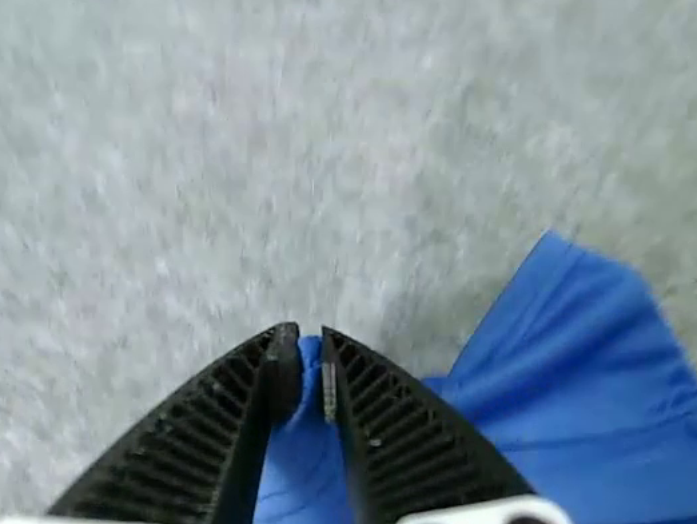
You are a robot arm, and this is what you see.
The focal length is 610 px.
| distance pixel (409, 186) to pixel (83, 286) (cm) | 15 |
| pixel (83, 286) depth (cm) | 27 |
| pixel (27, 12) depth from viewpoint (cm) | 29 |
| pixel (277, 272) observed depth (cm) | 26 |
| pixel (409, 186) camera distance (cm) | 26 |
